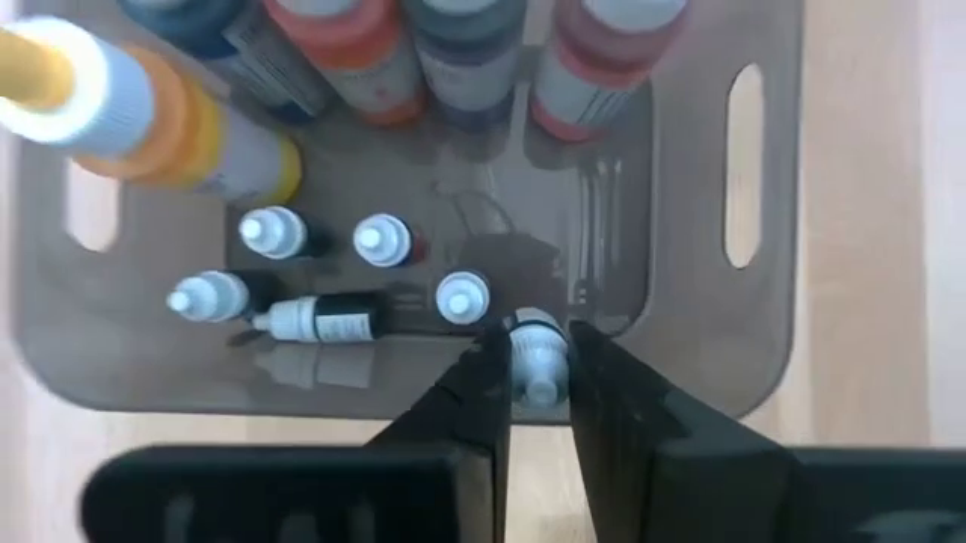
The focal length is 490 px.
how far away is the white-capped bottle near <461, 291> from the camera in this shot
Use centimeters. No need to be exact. 17 centimeters
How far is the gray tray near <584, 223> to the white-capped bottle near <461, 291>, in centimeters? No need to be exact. 7 centimeters
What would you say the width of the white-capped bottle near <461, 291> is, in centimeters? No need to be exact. 2 centimeters
